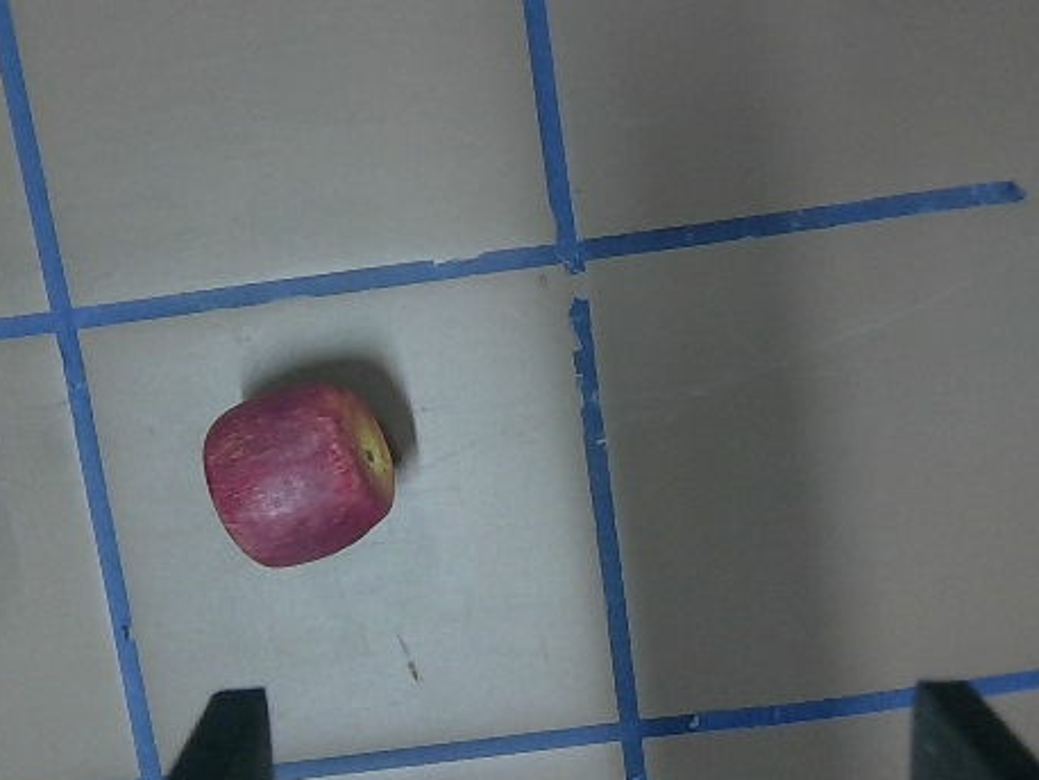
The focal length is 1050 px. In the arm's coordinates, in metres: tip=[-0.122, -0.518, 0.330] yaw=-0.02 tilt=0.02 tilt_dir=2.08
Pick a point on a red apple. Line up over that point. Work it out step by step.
Red apple: pixel (298, 461)
Spot straight below the gripper: (541, 383)
Gap right in the picture: about -0.102 m
Gap up in the picture: about -0.021 m
Picture right, in the arm's axes = (cos(yaw), sin(yaw)) = (cos(-0.02), sin(-0.02)) = (1.000, -0.020)
Picture up, in the arm's axes = (-sin(yaw), cos(yaw)) = (0.020, 1.000)
Move = gap right * picture right + gap up * picture up = -0.102 * (1.000, -0.020) + (-0.021) * (0.020, 1.000) = (-0.102, -0.019) m
New position = tip + move = (-0.122, -0.518) + (-0.102, -0.019) = (-0.224, -0.537) m
Length of the move = sqrt((-0.102)^2 + (-0.019)^2) = 0.104 m
Lined up already (within 0.02 m)? 0.104 >= 0.02, so no
